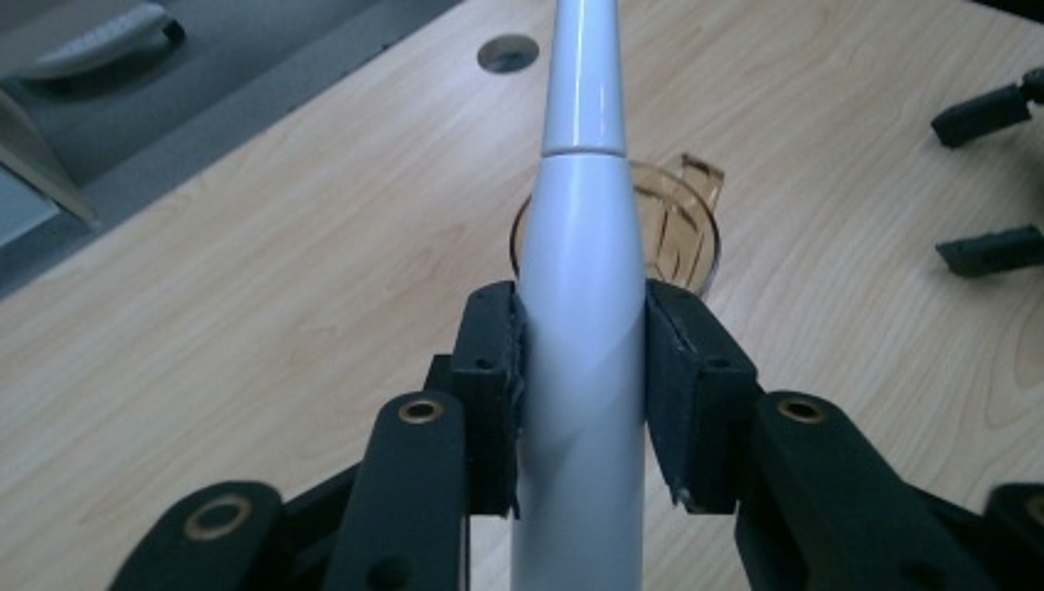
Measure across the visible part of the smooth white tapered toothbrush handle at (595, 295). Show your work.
Actual size ≈ 2.2 cm
Endpoints: (517, 294), (643, 297)
Apparent size = √((643 - 517)² + (297 - 294)²) = 126 px
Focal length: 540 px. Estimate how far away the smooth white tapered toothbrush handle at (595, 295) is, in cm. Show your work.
Distance = focal length · actual size / apparent size = 540 · 2.2 / 126 = 9.4 cm
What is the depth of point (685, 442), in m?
0.08
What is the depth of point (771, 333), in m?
0.28
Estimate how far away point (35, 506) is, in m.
0.28
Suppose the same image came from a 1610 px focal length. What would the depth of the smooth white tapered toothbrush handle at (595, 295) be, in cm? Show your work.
Distance = focal length · actual size / apparent size = 1610 · 2.2 / 126 = 28.1 cm
